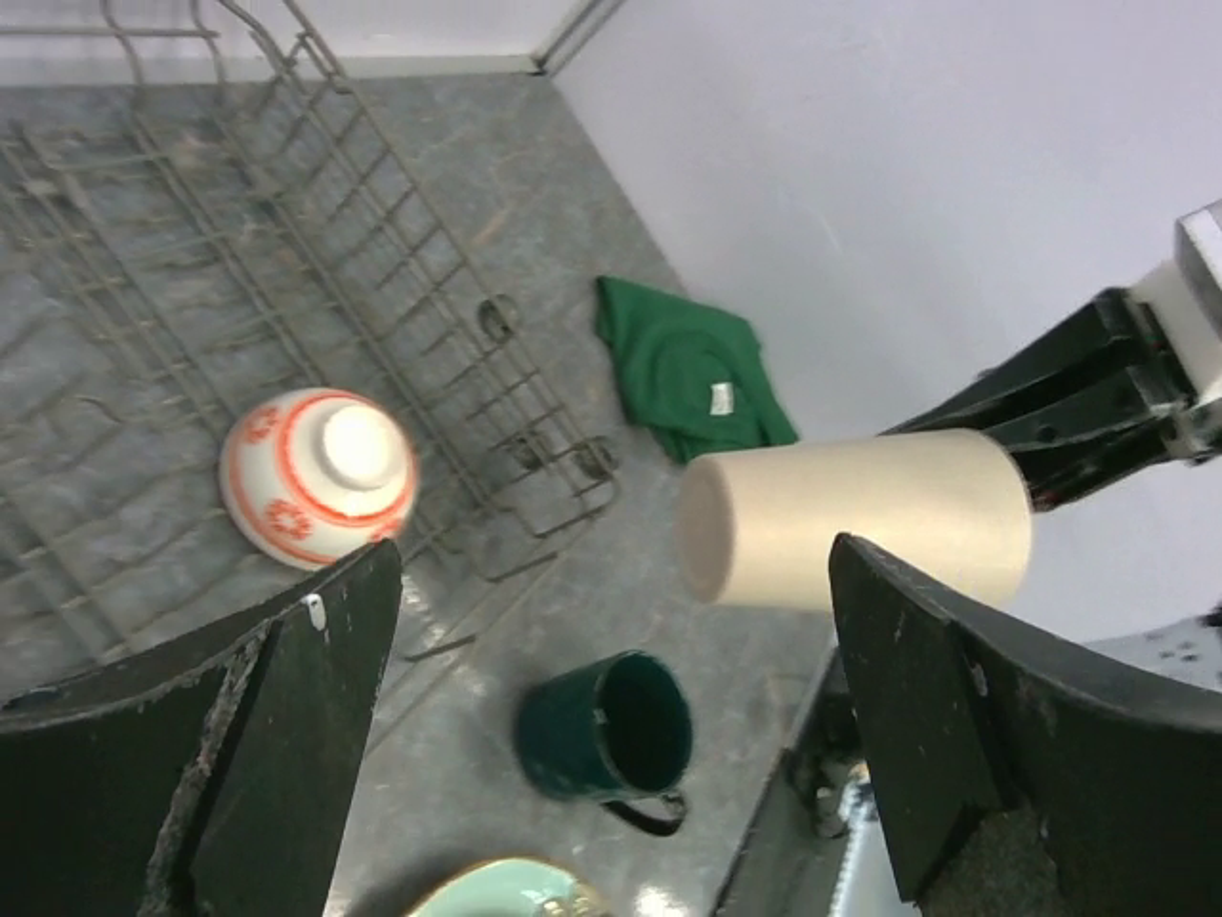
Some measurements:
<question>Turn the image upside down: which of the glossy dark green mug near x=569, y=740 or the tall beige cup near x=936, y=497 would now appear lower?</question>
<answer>the tall beige cup</answer>
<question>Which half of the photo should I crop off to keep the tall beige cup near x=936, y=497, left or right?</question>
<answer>left</answer>
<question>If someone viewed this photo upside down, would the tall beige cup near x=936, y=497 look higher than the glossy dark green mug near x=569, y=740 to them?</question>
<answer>no</answer>
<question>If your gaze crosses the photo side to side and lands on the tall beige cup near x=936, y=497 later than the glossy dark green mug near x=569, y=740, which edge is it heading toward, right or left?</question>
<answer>right</answer>
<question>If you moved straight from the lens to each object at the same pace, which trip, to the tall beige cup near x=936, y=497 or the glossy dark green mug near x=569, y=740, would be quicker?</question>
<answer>the tall beige cup</answer>
